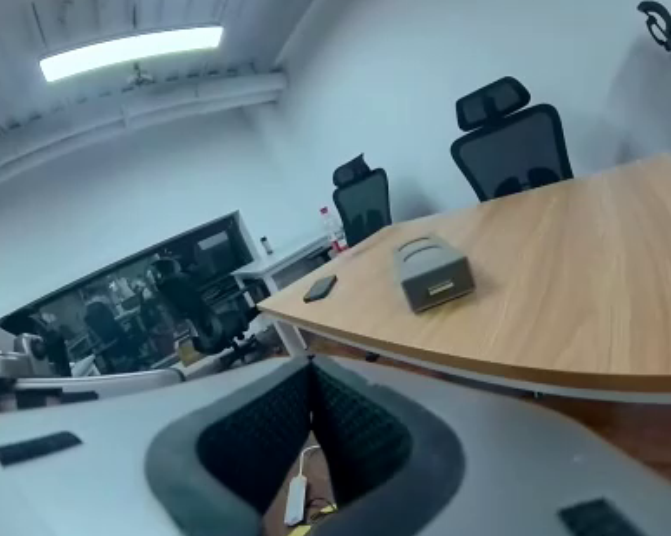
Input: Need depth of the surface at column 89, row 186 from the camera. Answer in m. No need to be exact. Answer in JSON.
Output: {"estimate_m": 1.83}
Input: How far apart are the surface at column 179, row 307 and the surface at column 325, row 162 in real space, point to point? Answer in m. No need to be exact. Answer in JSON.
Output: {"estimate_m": 1.94}
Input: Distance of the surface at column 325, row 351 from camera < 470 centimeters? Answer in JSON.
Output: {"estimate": true}
